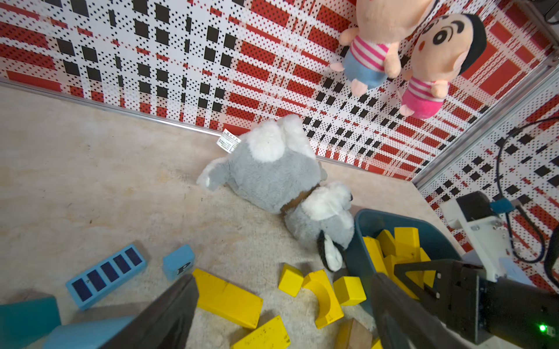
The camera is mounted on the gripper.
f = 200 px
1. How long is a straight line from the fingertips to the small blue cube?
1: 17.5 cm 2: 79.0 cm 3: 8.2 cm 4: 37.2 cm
1
